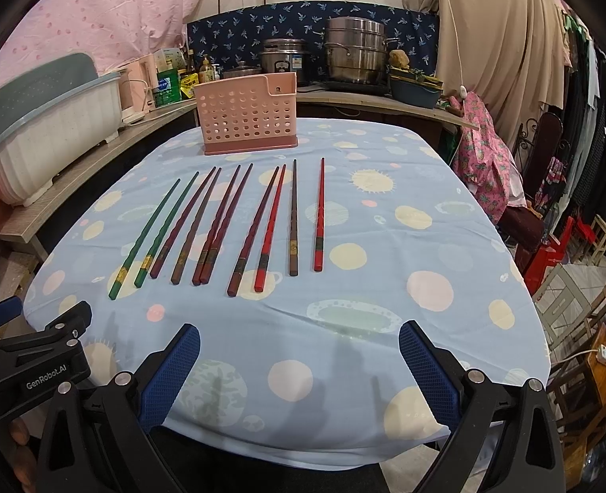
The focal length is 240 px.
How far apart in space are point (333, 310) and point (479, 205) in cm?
29.0

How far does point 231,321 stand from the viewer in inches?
7.04

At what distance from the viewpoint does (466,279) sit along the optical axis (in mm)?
201

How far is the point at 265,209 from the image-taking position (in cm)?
28.7

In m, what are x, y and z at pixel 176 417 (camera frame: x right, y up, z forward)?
(-0.086, -0.115, 0.121)

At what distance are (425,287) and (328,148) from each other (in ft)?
1.040

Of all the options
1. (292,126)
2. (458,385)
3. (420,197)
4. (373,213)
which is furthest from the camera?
(292,126)

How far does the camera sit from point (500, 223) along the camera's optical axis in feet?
2.742

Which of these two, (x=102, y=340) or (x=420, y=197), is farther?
(x=420, y=197)

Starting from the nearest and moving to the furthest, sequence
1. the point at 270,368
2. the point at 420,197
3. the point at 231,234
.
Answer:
the point at 270,368, the point at 231,234, the point at 420,197

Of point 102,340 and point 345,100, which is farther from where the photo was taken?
point 345,100

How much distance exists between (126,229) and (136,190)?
0.120 meters

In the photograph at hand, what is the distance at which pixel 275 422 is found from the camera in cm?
12.3

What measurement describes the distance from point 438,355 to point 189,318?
0.177 m

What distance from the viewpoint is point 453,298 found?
0.612ft

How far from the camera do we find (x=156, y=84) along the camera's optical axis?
25.22 inches

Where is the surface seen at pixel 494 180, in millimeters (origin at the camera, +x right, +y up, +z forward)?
(821, 294, 795)

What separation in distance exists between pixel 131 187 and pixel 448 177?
564 millimetres

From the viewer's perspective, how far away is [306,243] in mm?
243

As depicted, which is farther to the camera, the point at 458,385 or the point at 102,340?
the point at 102,340

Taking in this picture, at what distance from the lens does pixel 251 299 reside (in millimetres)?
195

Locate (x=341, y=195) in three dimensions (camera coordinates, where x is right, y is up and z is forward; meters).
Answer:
(0.049, 0.064, 0.306)

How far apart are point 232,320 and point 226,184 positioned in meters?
0.222
